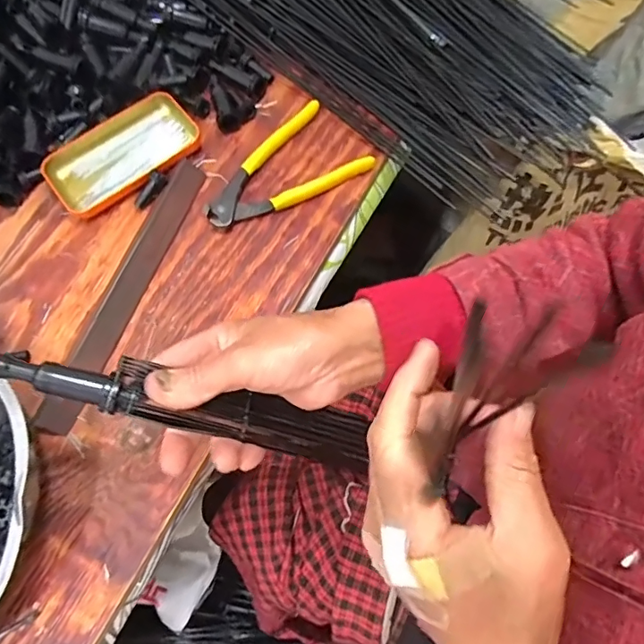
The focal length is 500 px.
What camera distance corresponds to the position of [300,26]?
52.5 cm

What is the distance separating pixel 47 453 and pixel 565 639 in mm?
380

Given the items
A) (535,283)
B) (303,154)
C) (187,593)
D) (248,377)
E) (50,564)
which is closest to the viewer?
(248,377)

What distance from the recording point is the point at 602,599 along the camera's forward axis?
21.4 cm

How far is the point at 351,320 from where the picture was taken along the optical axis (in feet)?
1.000

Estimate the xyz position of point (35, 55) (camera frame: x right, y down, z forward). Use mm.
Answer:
(-286, -265, 500)

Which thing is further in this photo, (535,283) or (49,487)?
(49,487)

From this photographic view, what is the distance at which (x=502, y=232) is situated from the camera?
687 mm

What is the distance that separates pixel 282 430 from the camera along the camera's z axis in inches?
12.76

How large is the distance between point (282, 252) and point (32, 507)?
28.8cm

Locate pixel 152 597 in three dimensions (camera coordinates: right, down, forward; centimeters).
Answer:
(-31.6, 51.2, 93.4)

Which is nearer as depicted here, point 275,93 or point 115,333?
point 115,333

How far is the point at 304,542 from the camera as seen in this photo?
0.552 m

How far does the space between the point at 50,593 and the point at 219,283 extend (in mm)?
273

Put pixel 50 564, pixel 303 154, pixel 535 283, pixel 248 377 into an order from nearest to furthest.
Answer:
1. pixel 248 377
2. pixel 535 283
3. pixel 50 564
4. pixel 303 154

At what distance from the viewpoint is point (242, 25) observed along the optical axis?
0.534 m

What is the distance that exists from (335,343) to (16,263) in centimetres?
35.2

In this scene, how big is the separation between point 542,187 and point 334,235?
0.295 metres

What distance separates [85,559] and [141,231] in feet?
0.913

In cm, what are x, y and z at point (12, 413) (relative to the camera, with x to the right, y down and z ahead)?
(-22.0, 6.5, 35.8)

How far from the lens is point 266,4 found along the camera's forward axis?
1.749ft

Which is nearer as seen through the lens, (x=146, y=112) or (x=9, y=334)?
(x=9, y=334)

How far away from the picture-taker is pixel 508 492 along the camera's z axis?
0.675 feet
